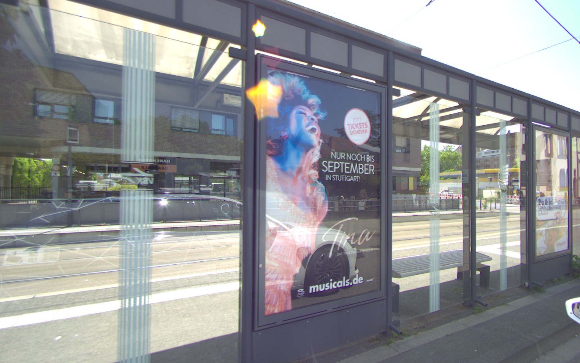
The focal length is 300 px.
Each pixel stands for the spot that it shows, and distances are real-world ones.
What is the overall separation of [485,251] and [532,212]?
227 cm

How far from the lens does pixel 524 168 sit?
13.3 ft

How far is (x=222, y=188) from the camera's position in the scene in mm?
25081

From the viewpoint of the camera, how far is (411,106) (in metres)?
5.42

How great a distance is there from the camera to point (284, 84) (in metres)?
2.21

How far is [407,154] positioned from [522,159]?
3104 centimetres

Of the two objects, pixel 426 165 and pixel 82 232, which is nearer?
pixel 426 165

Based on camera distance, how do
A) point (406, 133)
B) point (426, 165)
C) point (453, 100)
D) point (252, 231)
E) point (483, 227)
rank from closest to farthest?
1. point (426, 165)
2. point (453, 100)
3. point (406, 133)
4. point (252, 231)
5. point (483, 227)

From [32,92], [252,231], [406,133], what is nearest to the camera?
[406,133]

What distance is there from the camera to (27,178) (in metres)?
32.6

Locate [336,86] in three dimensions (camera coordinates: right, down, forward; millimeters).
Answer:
(366, -765, 2429)

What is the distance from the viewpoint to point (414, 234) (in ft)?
35.1

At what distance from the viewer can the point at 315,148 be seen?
232 centimetres

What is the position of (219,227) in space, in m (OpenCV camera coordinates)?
(-2.68, 1.56, 10.96)

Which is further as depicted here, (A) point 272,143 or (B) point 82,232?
(B) point 82,232

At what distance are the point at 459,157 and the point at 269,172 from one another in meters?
2.50

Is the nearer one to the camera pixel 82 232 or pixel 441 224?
pixel 82 232

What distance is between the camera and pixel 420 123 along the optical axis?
5.71 meters

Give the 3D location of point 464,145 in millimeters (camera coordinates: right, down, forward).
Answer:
(2013, -422, 3468)

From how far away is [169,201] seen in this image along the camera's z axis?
12.2 meters

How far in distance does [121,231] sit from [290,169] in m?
9.12

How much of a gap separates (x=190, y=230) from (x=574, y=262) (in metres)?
9.86

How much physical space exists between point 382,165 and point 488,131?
19.4ft
